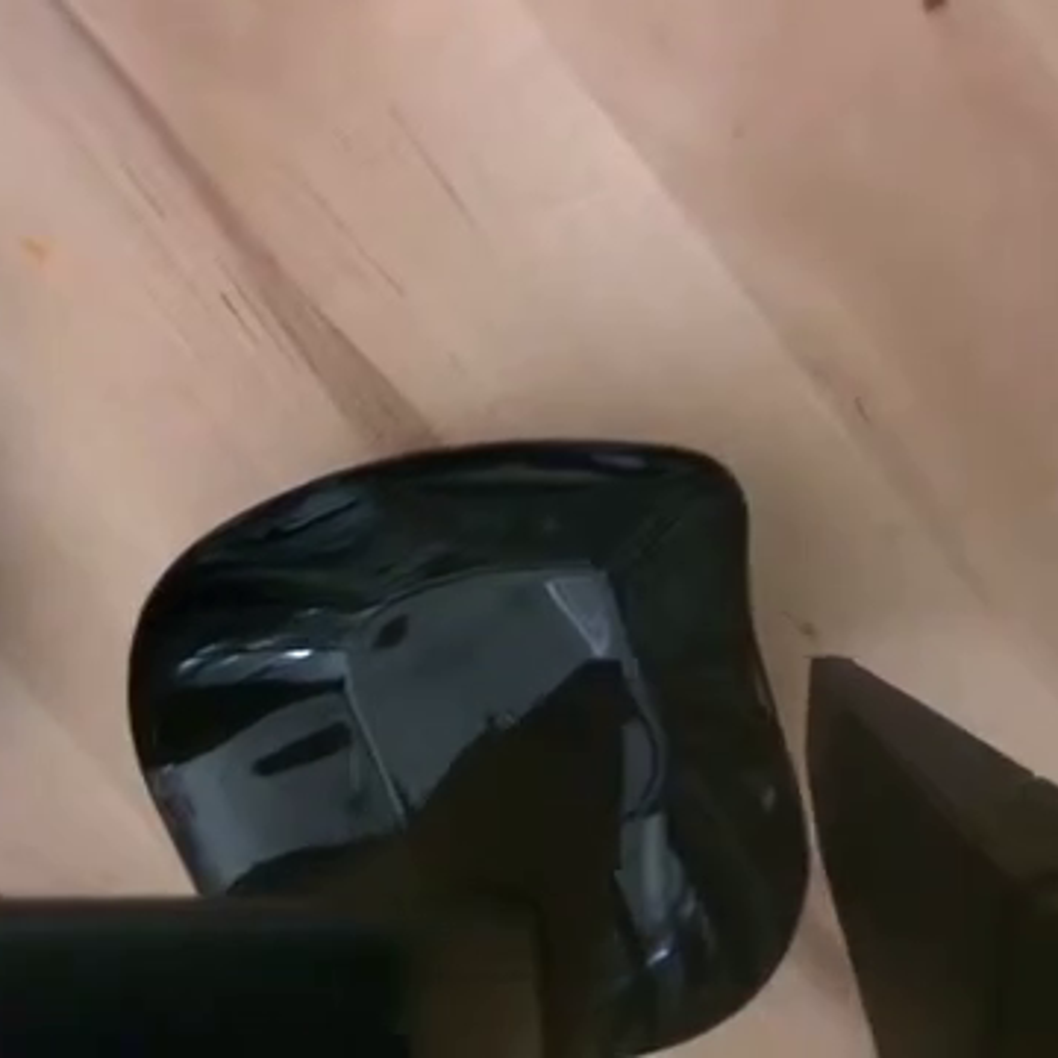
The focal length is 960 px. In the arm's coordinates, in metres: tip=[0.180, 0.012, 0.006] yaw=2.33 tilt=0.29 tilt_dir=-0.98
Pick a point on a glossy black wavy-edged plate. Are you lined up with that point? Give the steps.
Glossy black wavy-edged plate: at (392, 615)
Spot straight below the gripper: (722, 697)
Gap right in the picture ≈ -0.034 m
Gap up in the picture ≈ 0.012 m
Picture right, in the arm's axes = (cos(yaw), sin(yaw)) = (cos(2.33), sin(2.33)) = (-0.688, 0.725)
Picture up, in the arm's axes = (-sin(yaw), cos(yaw)) = (-0.725, -0.688)
Move = gap right × picture right + gap up × picture up = -0.034 × (-0.688, 0.725) + 0.012 × (-0.725, -0.688) = (0.015, -0.033) m
New position = tip + move = (0.180, 0.012) + (0.015, -0.033) = (0.195, -0.021) m
Length of the move = √(0.015² + (-0.033)²) = 0.036 m
Lined up (within 0.02 m)? 0.036 ≥ 0.02, so no
